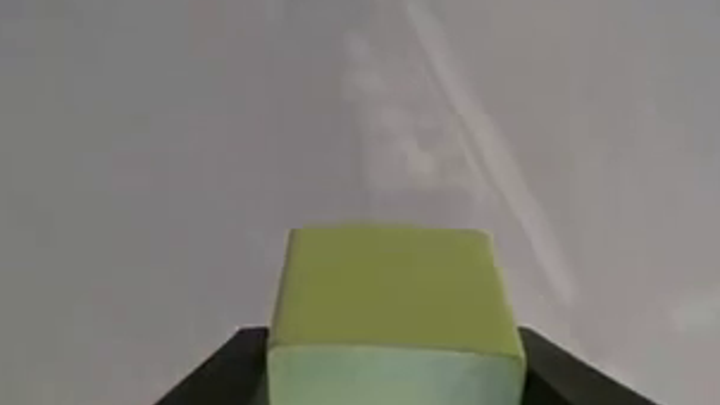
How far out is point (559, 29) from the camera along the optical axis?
337 mm

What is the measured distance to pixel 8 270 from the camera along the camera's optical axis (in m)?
0.310

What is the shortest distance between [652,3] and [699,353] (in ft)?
0.503

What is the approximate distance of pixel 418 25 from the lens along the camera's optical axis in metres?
0.348

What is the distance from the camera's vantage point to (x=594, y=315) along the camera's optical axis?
27.3 cm

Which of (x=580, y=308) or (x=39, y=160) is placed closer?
(x=580, y=308)

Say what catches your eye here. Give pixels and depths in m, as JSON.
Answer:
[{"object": "yellow-green cube", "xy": [392, 377], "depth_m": 0.087}]

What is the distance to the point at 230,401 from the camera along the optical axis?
7.9 cm

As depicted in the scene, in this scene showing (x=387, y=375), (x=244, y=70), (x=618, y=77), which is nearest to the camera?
(x=387, y=375)

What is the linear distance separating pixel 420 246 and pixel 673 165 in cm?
22.2

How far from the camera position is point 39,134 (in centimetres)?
34.5

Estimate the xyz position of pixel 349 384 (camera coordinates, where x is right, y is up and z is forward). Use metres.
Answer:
(-0.001, -0.021, 0.088)

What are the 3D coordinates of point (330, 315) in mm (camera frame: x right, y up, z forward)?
(-4, -13, 91)

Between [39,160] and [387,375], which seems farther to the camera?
[39,160]

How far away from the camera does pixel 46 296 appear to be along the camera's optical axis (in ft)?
0.989

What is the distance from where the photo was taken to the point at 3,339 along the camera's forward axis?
0.294 metres

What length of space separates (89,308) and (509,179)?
17.1cm

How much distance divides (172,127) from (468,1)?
141 mm
